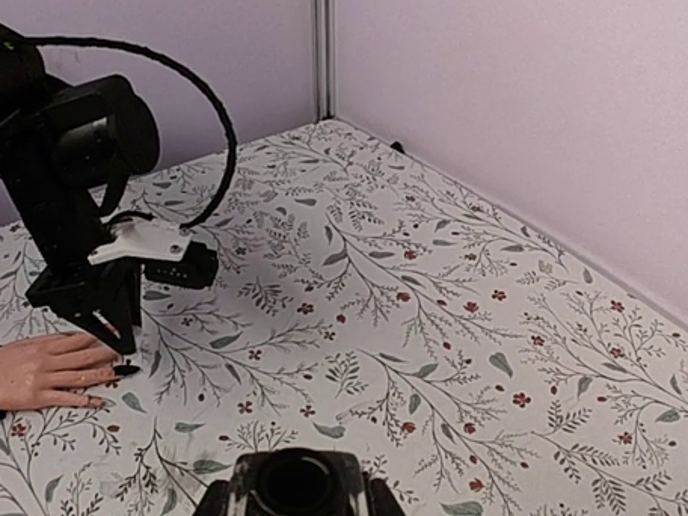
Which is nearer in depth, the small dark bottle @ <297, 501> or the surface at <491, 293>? small dark bottle @ <297, 501>
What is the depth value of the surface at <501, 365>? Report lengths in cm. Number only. 47.3
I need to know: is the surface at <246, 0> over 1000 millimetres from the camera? no
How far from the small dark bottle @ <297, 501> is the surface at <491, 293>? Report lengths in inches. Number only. 20.0
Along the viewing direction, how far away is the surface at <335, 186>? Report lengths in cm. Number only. 73.0
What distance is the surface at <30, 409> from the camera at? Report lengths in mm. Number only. 402
